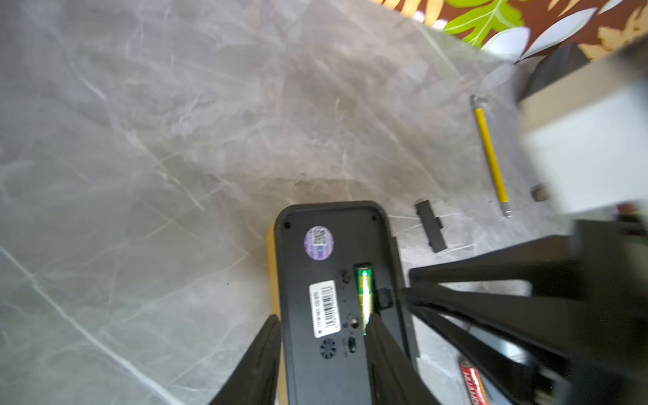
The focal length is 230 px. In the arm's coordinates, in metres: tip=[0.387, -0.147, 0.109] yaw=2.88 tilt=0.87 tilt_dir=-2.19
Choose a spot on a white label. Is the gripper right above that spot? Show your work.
White label: at (325, 311)
Where the gripper would land: (286, 313)
Gap right in the picture ≈ 0.027 m
Gap up in the picture ≈ 0.000 m
Picture right, in the arm's axes = (cos(yaw), sin(yaw)) = (cos(2.88), sin(2.88)) = (-0.966, 0.259)
Picture up, in the arm's axes = (-sin(yaw), cos(yaw)) = (-0.259, -0.966)
Move = gap right × picture right + gap up × picture up = 0.027 × (-0.966, 0.259) + 0.000 × (-0.259, -0.966) = (-0.026, 0.007) m
New position = tip + move = (0.387, -0.147) + (-0.026, 0.007) = (0.361, -0.140) m
Distance to move = √((-0.026)² + 0.007²) = 0.027 m
Lined up (within 0.02 m)? 0.027 ≥ 0.02, so no
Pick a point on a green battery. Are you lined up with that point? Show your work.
Green battery: at (363, 272)
Where the gripper would land: (286, 313)
Gap right in the picture ≈ 0.057 m
Gap up in the picture ≈ 0.024 m
Picture right, in the arm's axes = (cos(yaw), sin(yaw)) = (cos(2.88), sin(2.88)) = (-0.966, 0.259)
Picture up, in the arm's axes = (-sin(yaw), cos(yaw)) = (-0.259, -0.966)
Move = gap right × picture right + gap up × picture up = 0.057 × (-0.966, 0.259) + 0.024 × (-0.259, -0.966) = (-0.061, -0.008) m
New position = tip + move = (0.387, -0.147) + (-0.061, -0.008) = (0.326, -0.155) m
Distance to move = √((-0.061)² + (-0.008)²) = 0.062 m
Lined up (within 0.02 m)? 0.062 ≥ 0.02, so no
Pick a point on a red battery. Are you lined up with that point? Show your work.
Red battery: at (471, 378)
Where the gripper would land: (286, 313)
Gap right in the picture ≈ 0.195 m
Gap up in the picture ≈ -0.066 m
Picture right, in the arm's axes = (cos(yaw), sin(yaw)) = (cos(2.88), sin(2.88)) = (-0.966, 0.259)
Picture up, in the arm's axes = (-sin(yaw), cos(yaw)) = (-0.259, -0.966)
Move = gap right × picture right + gap up × picture up = 0.195 × (-0.966, 0.259) + (-0.066) × (-0.259, -0.966) = (-0.171, 0.114) m
New position = tip + move = (0.387, -0.147) + (-0.171, 0.114) = (0.216, -0.033) m
Distance to move = √((-0.171)² + 0.114²) = 0.206 m
Lined up (within 0.02 m)? 0.206 ≥ 0.02, so no
